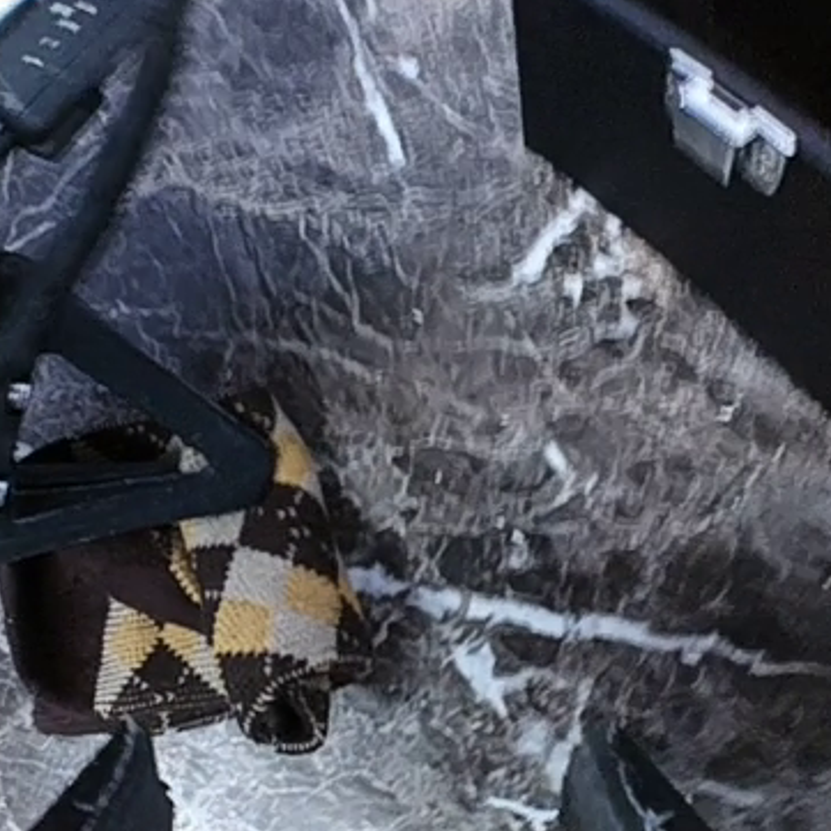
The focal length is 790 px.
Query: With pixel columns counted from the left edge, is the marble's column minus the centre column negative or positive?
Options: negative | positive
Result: positive
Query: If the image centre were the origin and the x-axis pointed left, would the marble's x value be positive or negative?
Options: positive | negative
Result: negative
